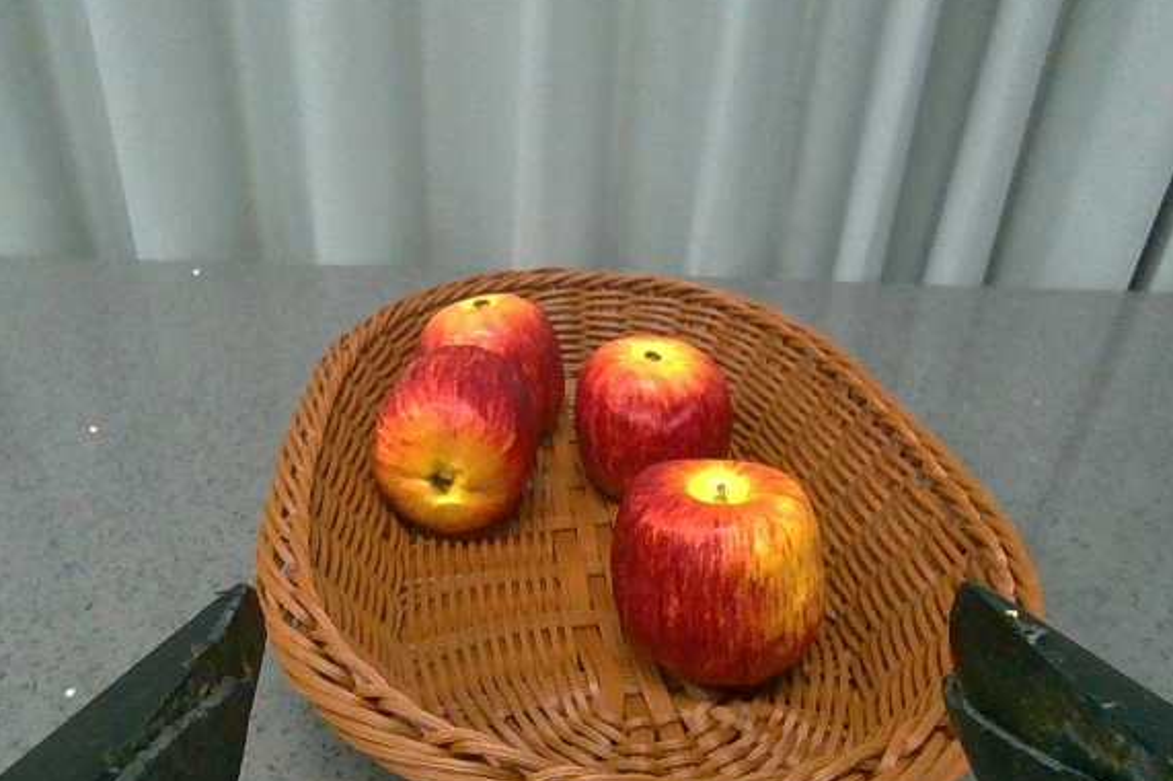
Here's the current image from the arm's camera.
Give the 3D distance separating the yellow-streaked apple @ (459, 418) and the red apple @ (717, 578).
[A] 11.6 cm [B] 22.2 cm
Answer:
A
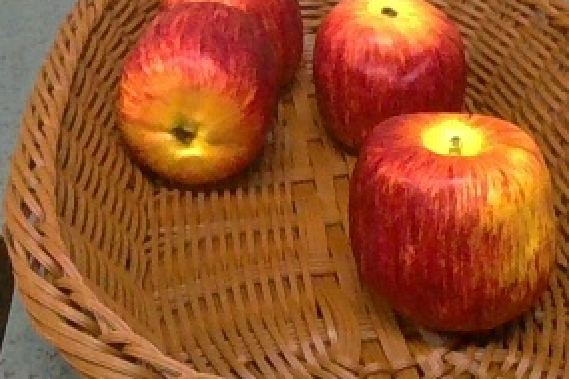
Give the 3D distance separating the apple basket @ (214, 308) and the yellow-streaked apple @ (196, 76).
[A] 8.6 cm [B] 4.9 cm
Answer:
A
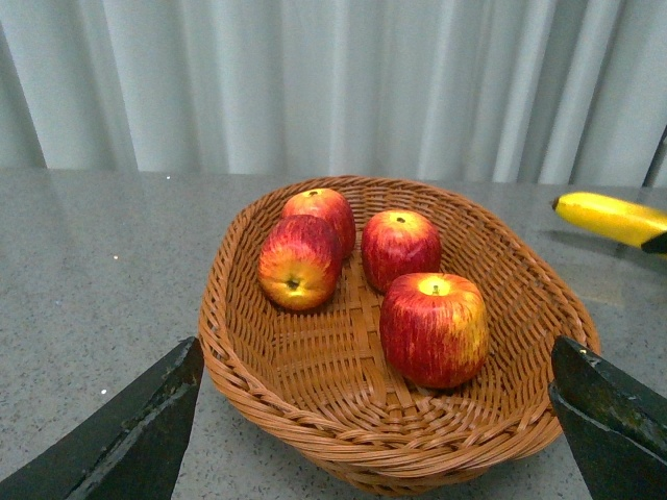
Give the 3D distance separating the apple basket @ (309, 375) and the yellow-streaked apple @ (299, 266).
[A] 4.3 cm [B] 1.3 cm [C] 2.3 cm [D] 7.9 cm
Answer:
D
